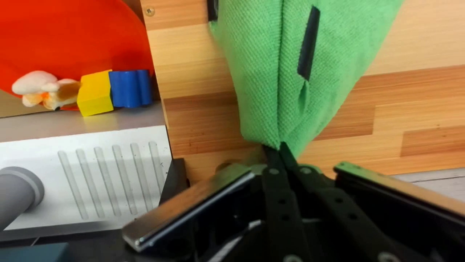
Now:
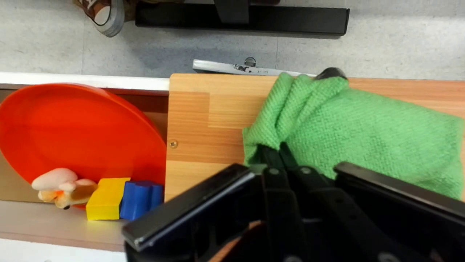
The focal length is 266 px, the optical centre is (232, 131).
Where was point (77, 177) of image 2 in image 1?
[57, 78]
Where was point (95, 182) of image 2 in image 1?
[77, 80]
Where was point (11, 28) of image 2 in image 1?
out of view
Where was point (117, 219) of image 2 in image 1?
[111, 110]
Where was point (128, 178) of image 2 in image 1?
[110, 69]
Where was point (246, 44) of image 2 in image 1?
out of view
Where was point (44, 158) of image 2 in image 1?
[12, 63]
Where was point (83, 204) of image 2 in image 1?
[73, 104]
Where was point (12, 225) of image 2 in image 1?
[9, 132]
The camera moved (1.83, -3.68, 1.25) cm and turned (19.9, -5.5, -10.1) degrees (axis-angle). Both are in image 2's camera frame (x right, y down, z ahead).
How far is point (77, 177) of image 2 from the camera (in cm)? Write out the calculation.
Same point in image 1: (57, 78)
Lens distortion: small
With the camera's turn undone = (57, 78) rotated by (-19.9, 5.5, 10.1) degrees = (98, 146)
Disparity in y = 146 - 177 = -31 px
Pixels from centre = 146 - 131 = 15 px
Depth = (focal length · move down - pixels from centre · move ahead) / disparity = (266 · (-3.68) - 15 · 1.25) / (-31) = (-978.88 - 18.75) / (-31) = -997.63 / (-31) = 32.2 cm
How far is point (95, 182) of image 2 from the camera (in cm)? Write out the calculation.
Same point in image 1: (77, 80)
Lens distortion: small
With the camera's turn undone = (77, 80) rotated by (-19.9, 5.5, 10.1) degrees = (115, 151)
Disparity in y = 151 - 182 = -31 px
Pixels from centre = 151 - 131 = 20 px
Depth = (focal length · move down - pixels from centre · move ahead) / disparity = (266 · (-3.68) - 20 · 1.25) / (-31) = (-978.88 - 25) / (-31) = -1003.88 / (-31) = 32.4 cm
